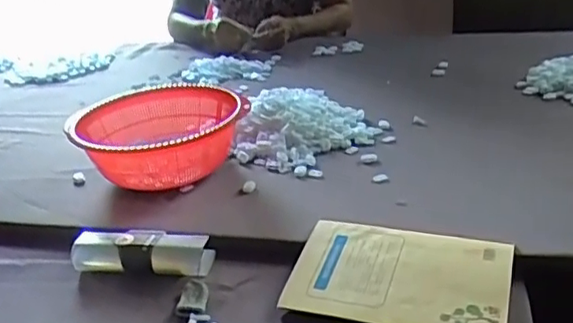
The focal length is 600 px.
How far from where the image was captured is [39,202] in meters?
0.857

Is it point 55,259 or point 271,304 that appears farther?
point 55,259

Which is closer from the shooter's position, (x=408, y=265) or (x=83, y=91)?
(x=408, y=265)

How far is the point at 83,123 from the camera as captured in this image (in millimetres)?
908

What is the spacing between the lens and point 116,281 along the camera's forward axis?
2.196 feet

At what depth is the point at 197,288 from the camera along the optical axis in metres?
0.637

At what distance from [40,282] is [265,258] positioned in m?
0.258

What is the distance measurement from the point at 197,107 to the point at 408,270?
0.471 metres

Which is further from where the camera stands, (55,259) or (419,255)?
(55,259)

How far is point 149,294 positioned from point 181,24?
4.017ft

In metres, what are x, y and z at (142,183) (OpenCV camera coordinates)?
(-0.196, 0.030, 0.819)

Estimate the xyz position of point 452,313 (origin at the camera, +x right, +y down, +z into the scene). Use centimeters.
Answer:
(15.2, 13.9, 55.4)

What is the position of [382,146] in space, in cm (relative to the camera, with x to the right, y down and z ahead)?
(14.3, -2.3, 89.7)

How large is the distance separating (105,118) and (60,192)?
127mm

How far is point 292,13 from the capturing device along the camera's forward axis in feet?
5.801

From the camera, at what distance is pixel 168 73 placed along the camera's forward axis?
4.593 feet

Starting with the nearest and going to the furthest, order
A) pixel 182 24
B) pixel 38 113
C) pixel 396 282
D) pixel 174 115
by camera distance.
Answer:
pixel 396 282
pixel 174 115
pixel 38 113
pixel 182 24

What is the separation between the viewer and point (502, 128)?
864mm

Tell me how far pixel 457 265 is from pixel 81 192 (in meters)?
0.527

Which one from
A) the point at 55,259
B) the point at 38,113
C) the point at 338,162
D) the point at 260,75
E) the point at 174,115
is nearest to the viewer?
the point at 55,259

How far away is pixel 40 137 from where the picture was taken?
1.056 m

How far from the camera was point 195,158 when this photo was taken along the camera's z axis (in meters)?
0.779

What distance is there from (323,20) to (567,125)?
916 millimetres
